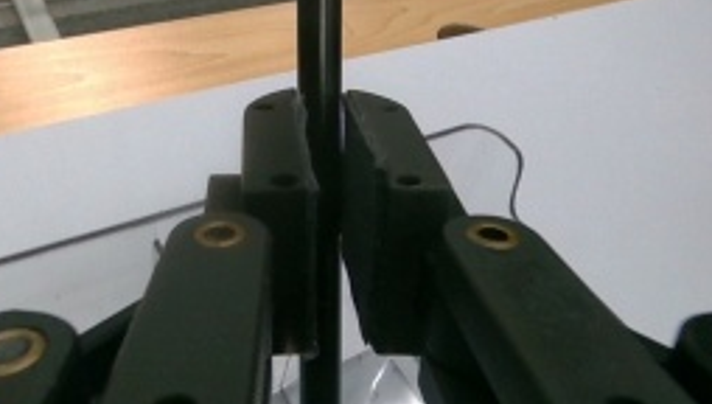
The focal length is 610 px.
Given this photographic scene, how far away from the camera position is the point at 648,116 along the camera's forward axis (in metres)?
0.38

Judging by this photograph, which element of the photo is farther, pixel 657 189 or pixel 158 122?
pixel 657 189

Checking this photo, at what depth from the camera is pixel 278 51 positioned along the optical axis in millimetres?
380

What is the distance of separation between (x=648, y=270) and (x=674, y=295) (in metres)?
0.01

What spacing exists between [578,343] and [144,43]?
0.35 metres

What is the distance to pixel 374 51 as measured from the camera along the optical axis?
40.3 centimetres

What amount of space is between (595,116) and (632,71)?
7.0 centimetres

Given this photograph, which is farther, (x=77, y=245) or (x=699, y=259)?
(x=699, y=259)

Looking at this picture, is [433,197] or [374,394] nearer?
[433,197]

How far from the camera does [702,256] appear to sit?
297 millimetres

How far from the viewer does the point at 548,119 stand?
0.35 meters

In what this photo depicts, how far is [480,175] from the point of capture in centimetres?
15.2

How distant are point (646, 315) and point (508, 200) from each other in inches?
5.69

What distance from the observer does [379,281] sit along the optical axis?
8.9cm

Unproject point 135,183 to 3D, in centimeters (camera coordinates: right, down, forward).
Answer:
(-9.4, -0.8, 25.1)

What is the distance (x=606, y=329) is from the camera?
6.7 centimetres

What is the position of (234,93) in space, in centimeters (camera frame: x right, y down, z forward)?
(-6.3, -5.6, 30.9)
